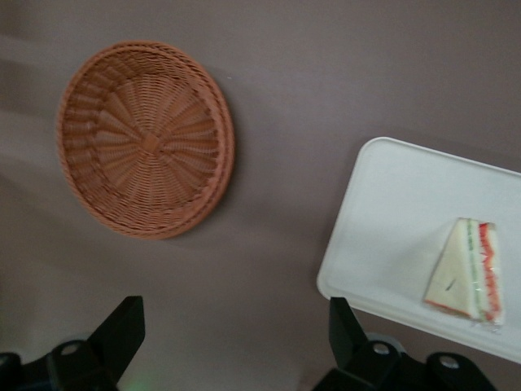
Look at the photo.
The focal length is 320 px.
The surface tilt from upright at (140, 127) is 88 degrees.
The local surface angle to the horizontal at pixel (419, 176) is 0 degrees.
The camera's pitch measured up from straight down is 13 degrees.
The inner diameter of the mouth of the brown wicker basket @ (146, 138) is 0.271 meters.
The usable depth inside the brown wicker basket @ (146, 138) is 0.048 meters.
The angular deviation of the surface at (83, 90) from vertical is 28 degrees.
